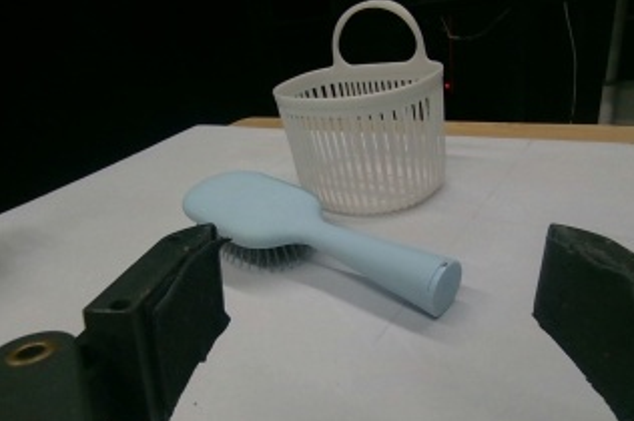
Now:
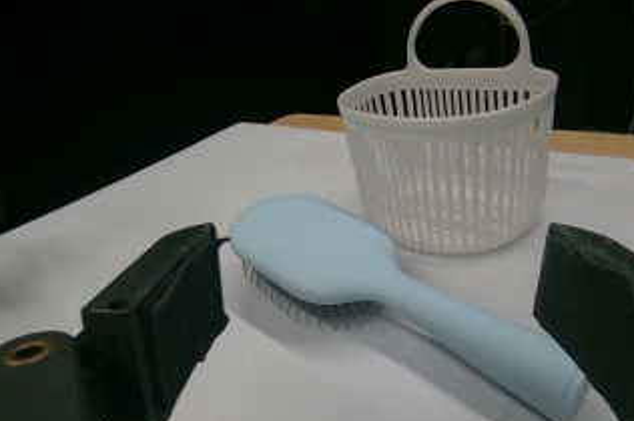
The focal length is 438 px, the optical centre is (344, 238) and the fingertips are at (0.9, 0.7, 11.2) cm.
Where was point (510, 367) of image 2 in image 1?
[396, 274]
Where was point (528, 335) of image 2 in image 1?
[410, 251]
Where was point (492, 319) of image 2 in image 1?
[385, 243]
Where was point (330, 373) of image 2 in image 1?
[265, 302]
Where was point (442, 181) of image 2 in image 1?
[361, 159]
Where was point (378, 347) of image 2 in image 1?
[304, 281]
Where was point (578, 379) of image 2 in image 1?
[441, 273]
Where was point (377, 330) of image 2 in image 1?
[306, 270]
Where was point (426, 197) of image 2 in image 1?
[346, 167]
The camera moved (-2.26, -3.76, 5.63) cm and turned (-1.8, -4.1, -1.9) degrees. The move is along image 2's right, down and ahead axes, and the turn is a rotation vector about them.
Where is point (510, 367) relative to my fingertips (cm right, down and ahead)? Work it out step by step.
In image 1: (396, 274)
Lens distortion: small
With the camera's turn undone = (396, 274) rotated by (1.8, 4.1, 1.9) degrees = (427, 263)
Disparity in y = 263 - 367 = -104 px
Pixels from centre = 263 - 238 = 25 px
Depth = (focal length * move down - pixels from centre * move ahead) / disparity = (438 * (-3.76) - 25 * 5.63) / (-104) = (-1646.88 - 140.75) / (-104) = -1787.63 / (-104) = 17.2 cm
Right of the camera = (x - centre x) * depth / focal length = (510 - 344) * 17.2 / 438 = 6.5 cm
Down from the camera = (y - centre y) * depth / focal length = (367 - 238) * 17.2 / 438 = 5.1 cm
Offset = (right, down, depth) - fingertips = (6.5, 5.1, 17.2) - (0.9, 0.7, 11.2) = (5.6, 4.4, 6.0) cm
Between the fingers? no
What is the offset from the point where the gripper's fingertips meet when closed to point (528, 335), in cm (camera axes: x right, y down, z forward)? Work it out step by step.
In image 1: (410, 251)
Lens distortion: small
With the camera's turn undone = (410, 251) rotated by (1.8, 4.1, 1.9) degrees = (442, 240)
Disparity in y = 240 - 335 = -95 px
Pixels from centre = 240 - 238 = 2 px
Depth = (focal length * move down - pixels from centre * move ahead) / disparity = (438 * (-3.76) - 2 * 5.63) / (-95) = (-1646.88 - 11.26) / (-95) = -1658.14 / (-95) = 17.5 cm
Right of the camera = (x - centre x) * depth / focal length = (528 - 344) * 17.5 / 438 = 7.4 cm
Down from the camera = (y - centre y) * depth / focal length = (335 - 238) * 17.5 / 438 = 3.9 cm
Offset = (right, down, depth) - fingertips = (7.4, 3.9, 17.5) - (0.9, 0.7, 11.2) = (6.5, 3.2, 6.3) cm
Between the fingers? no
